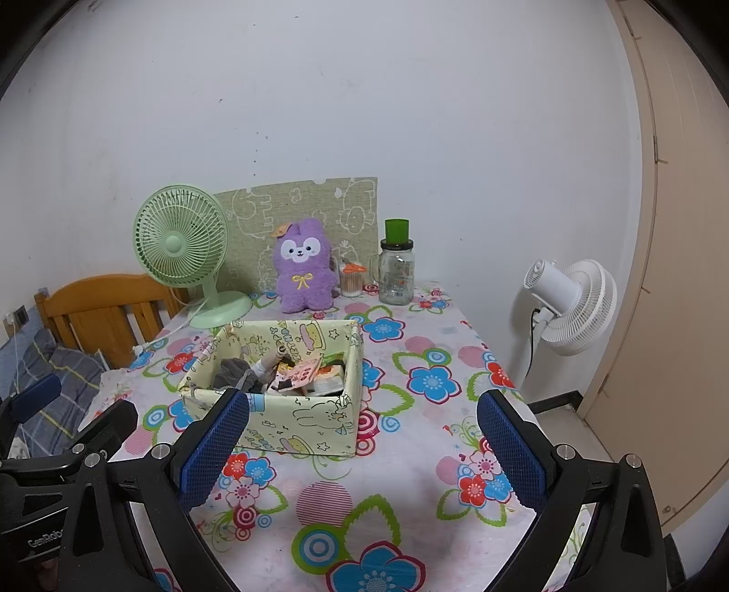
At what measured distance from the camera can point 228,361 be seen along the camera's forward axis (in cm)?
32.9

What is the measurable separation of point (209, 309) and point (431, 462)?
578 millimetres

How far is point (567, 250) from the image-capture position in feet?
2.428

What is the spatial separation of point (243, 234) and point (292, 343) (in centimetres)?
42.5

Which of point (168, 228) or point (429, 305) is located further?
point (429, 305)

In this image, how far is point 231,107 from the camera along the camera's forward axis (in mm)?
504

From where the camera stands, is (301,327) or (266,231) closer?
(301,327)

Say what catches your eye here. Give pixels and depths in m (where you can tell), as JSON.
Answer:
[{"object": "beige door", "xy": [674, 273]}, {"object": "flowered cloth", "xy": [410, 501], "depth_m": 0.236}]

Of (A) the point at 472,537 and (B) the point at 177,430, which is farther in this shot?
(B) the point at 177,430

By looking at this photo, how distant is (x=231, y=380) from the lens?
31.5 cm

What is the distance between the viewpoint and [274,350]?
35.2 centimetres

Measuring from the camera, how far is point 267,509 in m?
0.226

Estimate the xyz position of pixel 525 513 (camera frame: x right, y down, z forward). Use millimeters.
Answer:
(169, 208, 196)

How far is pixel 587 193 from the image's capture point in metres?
0.651

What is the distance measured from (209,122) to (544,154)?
0.930 m

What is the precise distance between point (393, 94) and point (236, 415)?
0.726 metres

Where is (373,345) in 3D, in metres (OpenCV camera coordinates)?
(0.019, 0.059, 0.491)

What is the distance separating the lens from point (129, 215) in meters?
0.583
